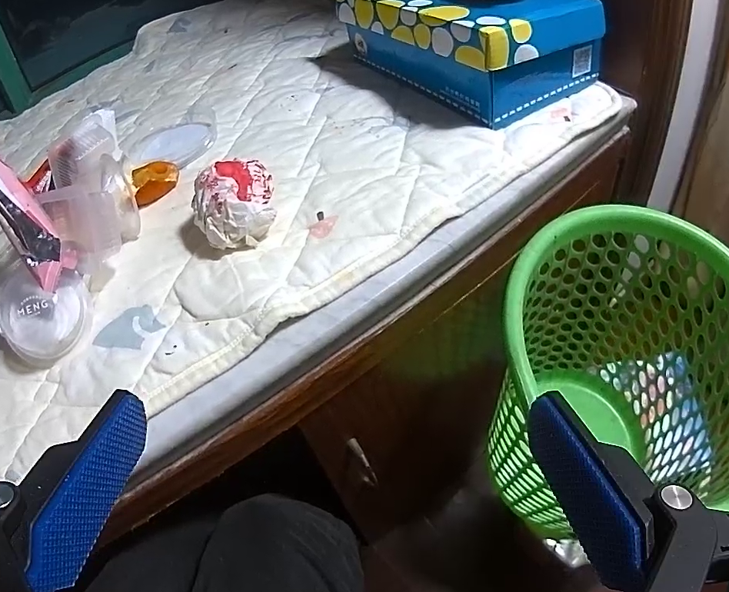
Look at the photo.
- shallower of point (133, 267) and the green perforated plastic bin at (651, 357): Point (133, 267)
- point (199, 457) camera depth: 0.246m
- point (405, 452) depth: 0.483m
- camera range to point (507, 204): 0.311m
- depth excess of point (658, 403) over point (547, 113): 0.081m
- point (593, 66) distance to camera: 0.365m
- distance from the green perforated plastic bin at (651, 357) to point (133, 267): 0.494m
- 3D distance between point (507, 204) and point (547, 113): 0.114m
